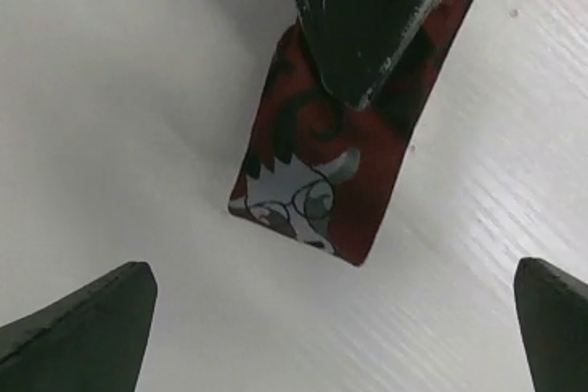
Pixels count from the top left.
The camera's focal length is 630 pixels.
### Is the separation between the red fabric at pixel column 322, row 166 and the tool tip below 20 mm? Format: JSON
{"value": false}

